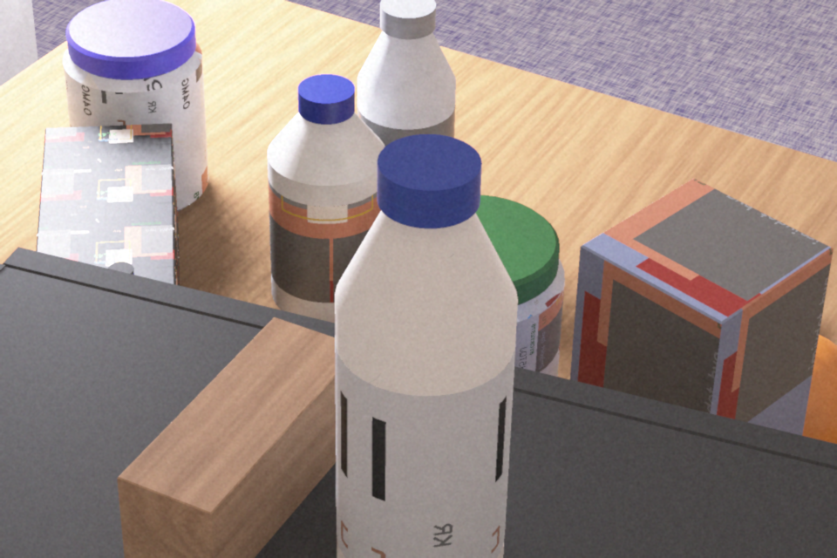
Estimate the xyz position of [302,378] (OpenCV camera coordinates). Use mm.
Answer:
(-39, 34, 693)

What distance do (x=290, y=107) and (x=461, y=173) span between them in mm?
735

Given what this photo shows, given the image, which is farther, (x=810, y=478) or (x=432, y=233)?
(x=810, y=478)

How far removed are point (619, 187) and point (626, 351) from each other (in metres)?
0.386

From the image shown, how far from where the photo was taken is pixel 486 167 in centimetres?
125.0

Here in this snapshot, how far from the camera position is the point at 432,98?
110.6cm

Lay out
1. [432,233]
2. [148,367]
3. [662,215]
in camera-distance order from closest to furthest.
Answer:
[432,233] < [148,367] < [662,215]

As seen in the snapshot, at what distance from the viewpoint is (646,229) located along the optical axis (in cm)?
86.4

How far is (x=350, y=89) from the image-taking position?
1.068 m

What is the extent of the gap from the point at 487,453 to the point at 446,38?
8.024 feet

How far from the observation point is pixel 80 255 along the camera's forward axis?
1.043 m

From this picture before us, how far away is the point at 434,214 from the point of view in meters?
0.577

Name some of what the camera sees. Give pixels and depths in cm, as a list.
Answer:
- bottle (320, 195): 107.0 cm
- jar (141, 78): 114.1 cm

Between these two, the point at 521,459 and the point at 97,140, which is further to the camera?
the point at 97,140

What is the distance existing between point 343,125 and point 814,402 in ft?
0.927

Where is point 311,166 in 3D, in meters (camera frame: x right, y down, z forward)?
(-0.056, -0.059, 1.067)

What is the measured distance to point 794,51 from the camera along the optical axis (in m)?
3.023

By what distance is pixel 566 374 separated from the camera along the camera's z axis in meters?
1.088
